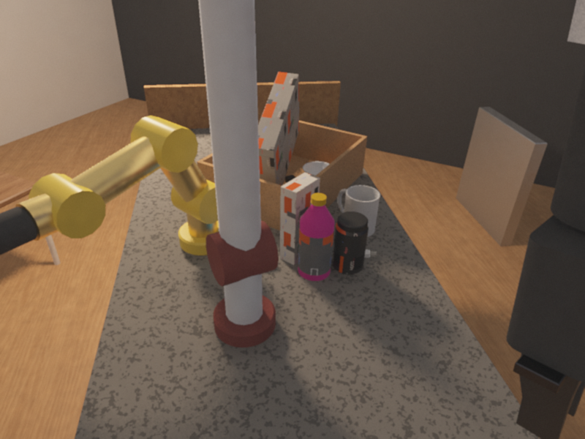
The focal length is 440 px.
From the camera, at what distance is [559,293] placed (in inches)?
7.61

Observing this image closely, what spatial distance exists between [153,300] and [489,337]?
1601 mm

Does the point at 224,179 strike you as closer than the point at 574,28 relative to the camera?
No

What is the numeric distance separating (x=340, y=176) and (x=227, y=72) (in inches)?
27.16

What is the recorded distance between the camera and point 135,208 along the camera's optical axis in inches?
45.74

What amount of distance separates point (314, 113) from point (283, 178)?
552 millimetres

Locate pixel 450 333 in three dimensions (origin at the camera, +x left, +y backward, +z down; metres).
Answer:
(-0.293, -0.825, 0.211)

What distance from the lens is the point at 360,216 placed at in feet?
3.030

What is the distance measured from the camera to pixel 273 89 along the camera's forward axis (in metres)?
1.165

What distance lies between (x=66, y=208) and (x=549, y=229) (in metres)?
0.700

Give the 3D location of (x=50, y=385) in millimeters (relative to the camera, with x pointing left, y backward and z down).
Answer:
(920, -1694, 631)

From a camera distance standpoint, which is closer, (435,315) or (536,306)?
(536,306)

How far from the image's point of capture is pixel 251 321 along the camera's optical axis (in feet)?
2.568

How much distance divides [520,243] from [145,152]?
2.366 metres

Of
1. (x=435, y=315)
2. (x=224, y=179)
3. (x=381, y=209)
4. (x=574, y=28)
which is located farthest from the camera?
(x=381, y=209)

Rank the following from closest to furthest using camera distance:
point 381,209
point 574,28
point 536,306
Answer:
point 574,28 < point 536,306 < point 381,209

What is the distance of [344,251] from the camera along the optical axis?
36.30 inches

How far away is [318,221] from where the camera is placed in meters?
0.868

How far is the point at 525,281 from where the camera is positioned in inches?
8.04

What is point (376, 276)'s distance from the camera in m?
0.957

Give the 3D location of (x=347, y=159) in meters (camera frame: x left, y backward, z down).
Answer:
(-0.151, -1.215, -0.165)

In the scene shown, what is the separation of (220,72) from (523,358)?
1.532 feet

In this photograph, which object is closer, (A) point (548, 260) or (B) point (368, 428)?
(A) point (548, 260)
